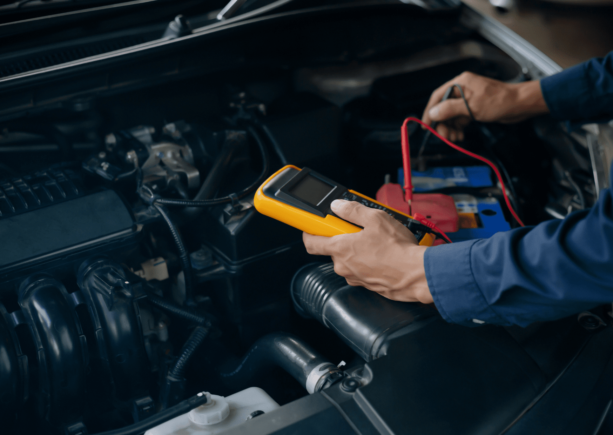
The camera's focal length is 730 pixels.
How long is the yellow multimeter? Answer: It measures roughly 19.4 cm.
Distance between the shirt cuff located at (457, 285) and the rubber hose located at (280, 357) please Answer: 21.1 cm
